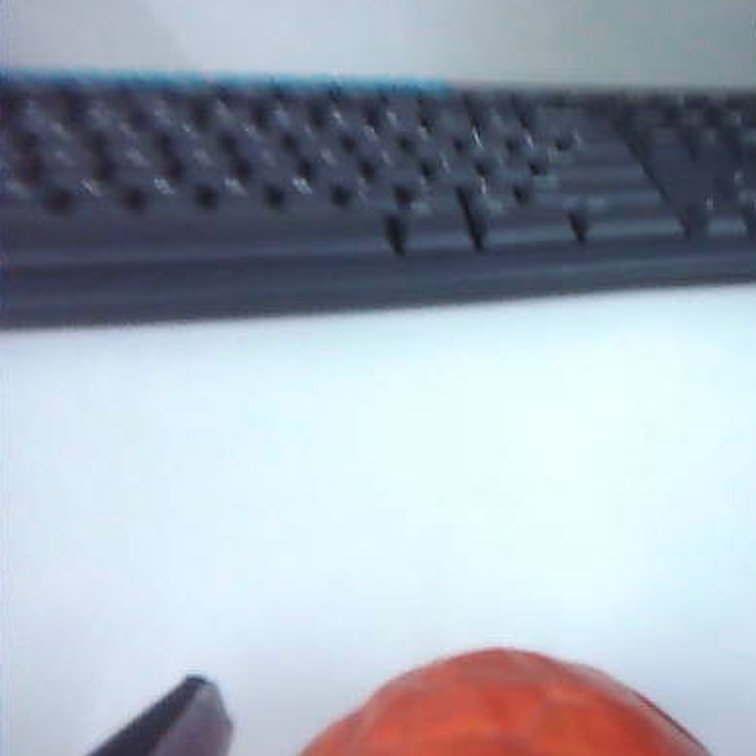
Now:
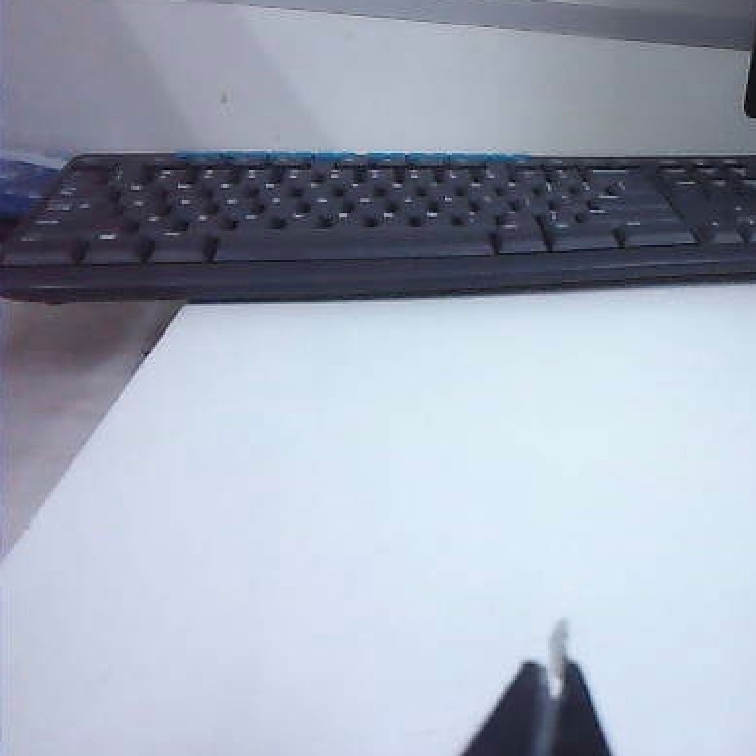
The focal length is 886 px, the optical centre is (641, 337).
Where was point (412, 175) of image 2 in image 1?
[277, 113]
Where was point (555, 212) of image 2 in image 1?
[485, 181]
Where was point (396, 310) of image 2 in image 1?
[244, 340]
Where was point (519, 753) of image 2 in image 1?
on the gripper
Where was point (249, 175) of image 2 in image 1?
[28, 110]
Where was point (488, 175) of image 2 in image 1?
[389, 114]
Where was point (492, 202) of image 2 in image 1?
[394, 163]
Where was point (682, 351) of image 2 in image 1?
[670, 408]
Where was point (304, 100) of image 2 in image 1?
out of view
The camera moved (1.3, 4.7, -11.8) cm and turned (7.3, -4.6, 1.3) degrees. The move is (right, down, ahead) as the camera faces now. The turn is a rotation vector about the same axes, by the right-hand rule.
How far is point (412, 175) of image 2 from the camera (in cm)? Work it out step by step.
In image 1: (277, 113)
Lens distortion: small
Without the rotation = (277, 113) rotated by (-7.3, 4.6, -1.3) degrees = (361, 242)
Disparity in y = 242 − 175 = 67 px
Pixels from centre = 242 − 337 = -95 px
Depth = (focal length × move down − pixels from centre × move ahead) ÷ disparity = (886 × 4.7 − (-95) × (-11.8)) ÷ 67 = (4164.2 − 1121) ÷ 67 = 3043.2 ÷ 67 = 45.4 cm
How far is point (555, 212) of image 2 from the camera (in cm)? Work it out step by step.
In image 1: (485, 181)
Lens distortion: small
Without the rotation = (485, 181) rotated by (-7.3, 4.6, -1.3) degrees = (557, 299)
Disparity in y = 299 − 212 = 87 px
Pixels from centre = 299 − 337 = -38 px
Depth = (focal length × move down − pixels from centre × move ahead) ÷ disparity = (886 × 4.7 − (-38) × (-11.8)) ÷ 87 = (4164.2 − 448.4) ÷ 87 = 3715.8 ÷ 87 = 42.7 cm
